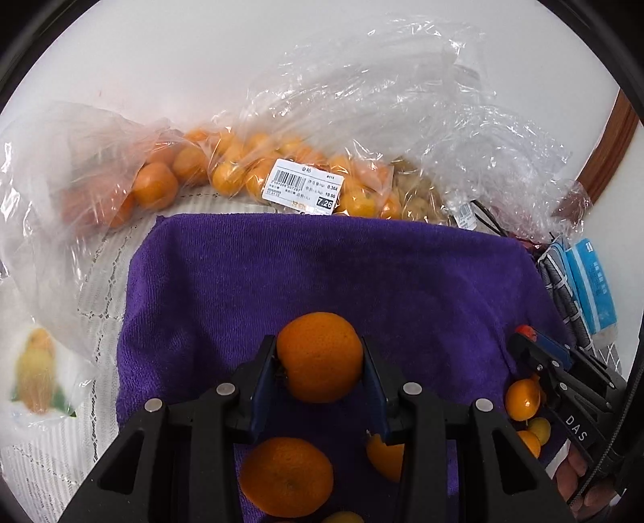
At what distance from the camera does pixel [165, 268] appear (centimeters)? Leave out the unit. 11.1
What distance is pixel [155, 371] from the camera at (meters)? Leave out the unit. 0.079
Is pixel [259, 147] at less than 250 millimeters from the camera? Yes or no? yes
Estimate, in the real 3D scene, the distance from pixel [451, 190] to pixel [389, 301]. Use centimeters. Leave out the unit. 13.8
